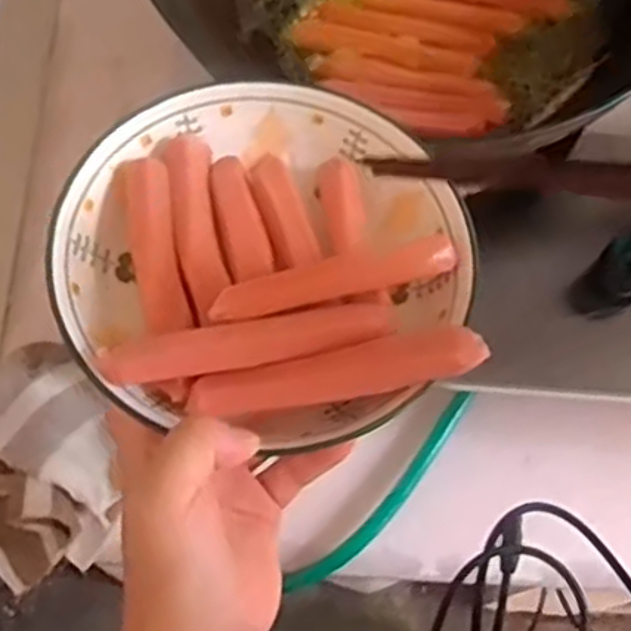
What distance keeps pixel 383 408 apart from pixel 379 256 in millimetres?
85

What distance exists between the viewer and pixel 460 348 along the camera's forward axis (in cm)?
36.2

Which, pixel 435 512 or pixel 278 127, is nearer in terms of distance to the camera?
pixel 278 127

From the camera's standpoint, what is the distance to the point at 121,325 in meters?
0.41

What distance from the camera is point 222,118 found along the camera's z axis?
43.9cm

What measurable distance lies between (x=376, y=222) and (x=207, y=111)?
0.10 metres

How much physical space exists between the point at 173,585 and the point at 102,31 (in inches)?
23.87

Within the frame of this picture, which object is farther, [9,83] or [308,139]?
[9,83]

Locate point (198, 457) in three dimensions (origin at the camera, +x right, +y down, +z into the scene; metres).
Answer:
(-0.043, 0.052, 0.331)

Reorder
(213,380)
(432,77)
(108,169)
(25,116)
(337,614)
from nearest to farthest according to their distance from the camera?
(213,380) → (108,169) → (432,77) → (25,116) → (337,614)

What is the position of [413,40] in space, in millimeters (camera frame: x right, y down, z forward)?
(62, -174, 586)

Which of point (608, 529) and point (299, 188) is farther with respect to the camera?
point (608, 529)

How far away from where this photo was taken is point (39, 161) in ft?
2.55

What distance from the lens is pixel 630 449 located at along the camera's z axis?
675 mm

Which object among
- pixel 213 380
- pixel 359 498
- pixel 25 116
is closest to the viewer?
pixel 213 380

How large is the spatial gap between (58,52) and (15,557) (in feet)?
1.44

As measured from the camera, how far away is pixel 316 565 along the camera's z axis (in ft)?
2.11

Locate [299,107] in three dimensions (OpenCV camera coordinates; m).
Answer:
(-0.008, -0.100, 0.443)

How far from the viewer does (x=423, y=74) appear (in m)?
0.57

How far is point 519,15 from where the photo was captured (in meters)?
0.59

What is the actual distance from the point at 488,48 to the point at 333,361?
0.30m

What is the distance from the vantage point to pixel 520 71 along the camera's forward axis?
0.58m

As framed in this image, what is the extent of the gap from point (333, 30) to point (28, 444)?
1.115 feet
